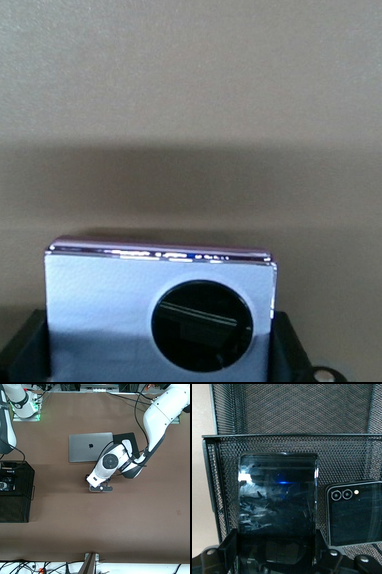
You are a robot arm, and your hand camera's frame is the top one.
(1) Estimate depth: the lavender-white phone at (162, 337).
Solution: Roughly 13.5 cm from the viewpoint.
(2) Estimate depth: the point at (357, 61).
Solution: Roughly 17.0 cm from the viewpoint.
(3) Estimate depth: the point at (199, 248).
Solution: Roughly 13.8 cm from the viewpoint.
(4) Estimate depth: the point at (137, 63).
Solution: Roughly 15.3 cm from the viewpoint.
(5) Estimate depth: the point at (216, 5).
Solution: Roughly 15.4 cm from the viewpoint.
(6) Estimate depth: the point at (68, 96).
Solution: Roughly 15.1 cm from the viewpoint.
